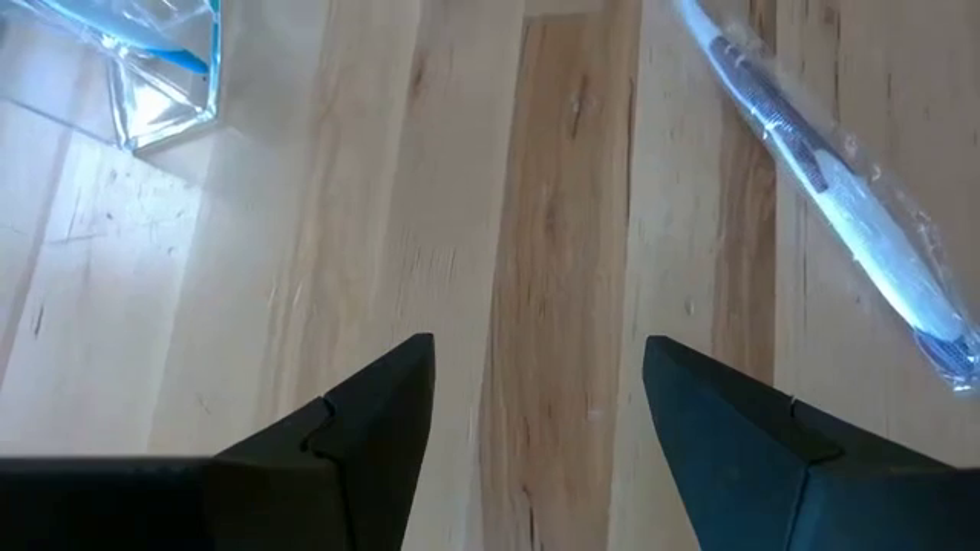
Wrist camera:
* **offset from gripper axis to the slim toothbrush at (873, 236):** Right: 3.7 in, up: 0.8 in.
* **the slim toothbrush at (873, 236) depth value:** 5.3 in.
